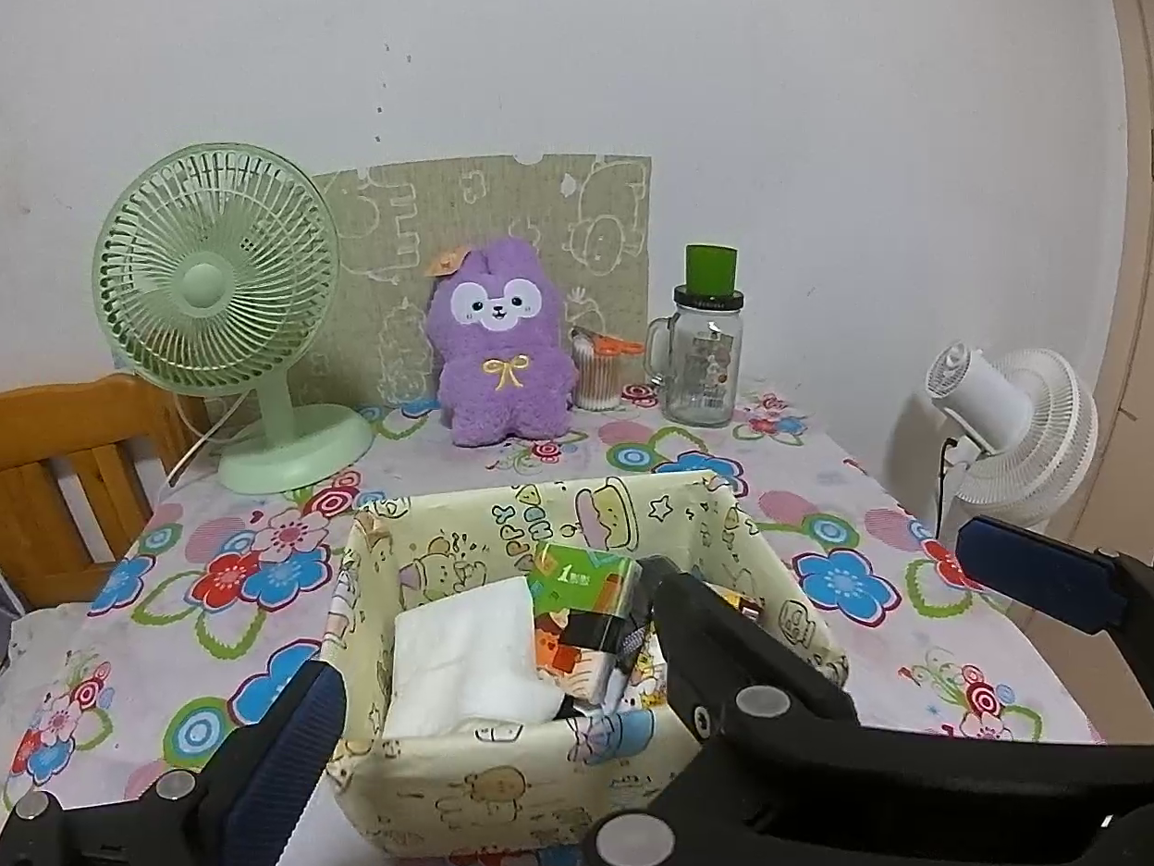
After rotating this photo by 360 degrees, is the purple plush to the right or left of the green fan?
A. right
B. left
A
Compared with panning left, does panning the camera right carry more or less chance of the green fan blocking the middle of the view?
A. more
B. less
B
